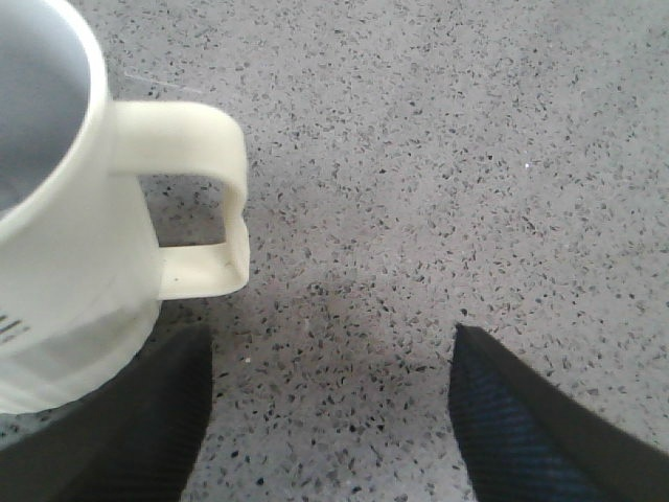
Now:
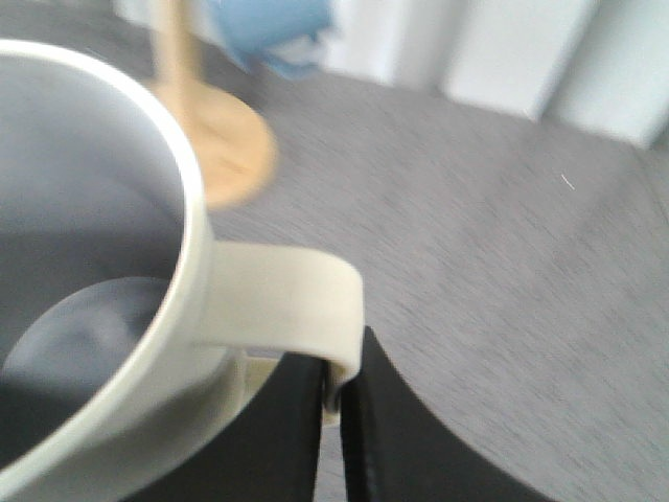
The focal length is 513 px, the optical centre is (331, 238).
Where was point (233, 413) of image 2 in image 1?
moved
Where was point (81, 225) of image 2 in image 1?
out of view
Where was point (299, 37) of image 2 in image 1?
out of view
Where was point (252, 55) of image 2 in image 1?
out of view
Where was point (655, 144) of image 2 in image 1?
out of view
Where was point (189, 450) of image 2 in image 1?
moved
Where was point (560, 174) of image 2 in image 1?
out of view
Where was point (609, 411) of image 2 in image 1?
[620, 132]
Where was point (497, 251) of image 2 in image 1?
out of view
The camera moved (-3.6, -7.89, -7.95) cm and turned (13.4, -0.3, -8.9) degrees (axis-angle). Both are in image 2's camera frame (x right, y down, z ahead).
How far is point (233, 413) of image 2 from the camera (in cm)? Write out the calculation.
Match in image 1: it moved, so can't triangulate
Depth by eye ≈ 13.5 cm
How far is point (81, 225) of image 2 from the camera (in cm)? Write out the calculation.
Match in image 1: out of view, so can't triangulate
Depth by eye ≈ 13.8 cm
